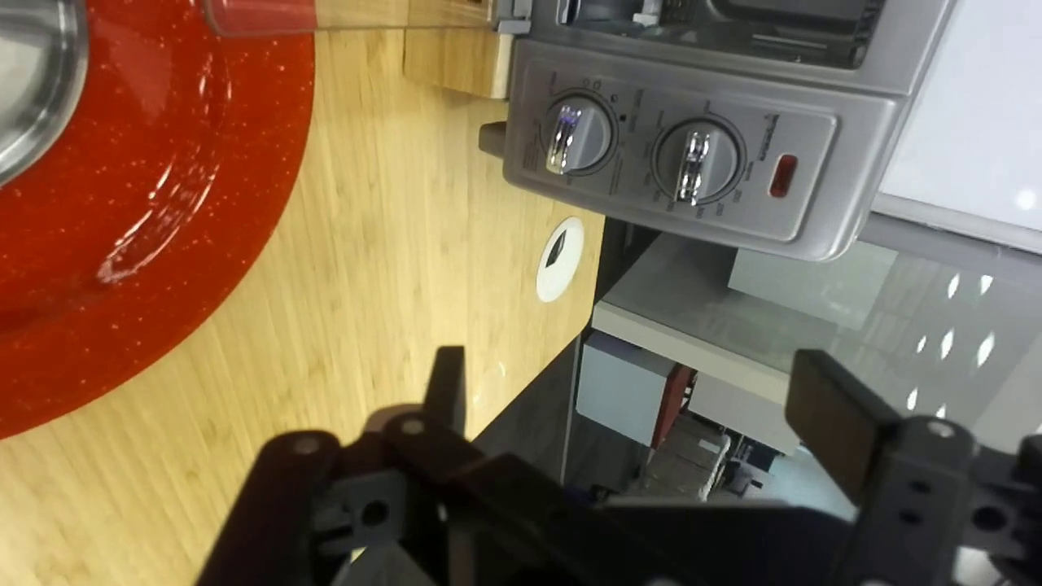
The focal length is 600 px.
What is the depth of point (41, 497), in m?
0.261
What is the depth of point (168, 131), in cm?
24.5
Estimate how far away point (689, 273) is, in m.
3.248
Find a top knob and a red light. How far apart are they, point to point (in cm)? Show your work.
Top knob: pixel (580, 137), depth ≈ 29.1 cm
Red light: pixel (786, 161), depth ≈ 26.7 cm
Difference across the image ≈ 9.1 cm
Depth difference = 29.1 - 26.7 = 2.4 cm
Total distance = sqrt(difference across the image^2 + depth difference^2) = sqrt(9.1^2 + 2.4^2) = 9.4 cm
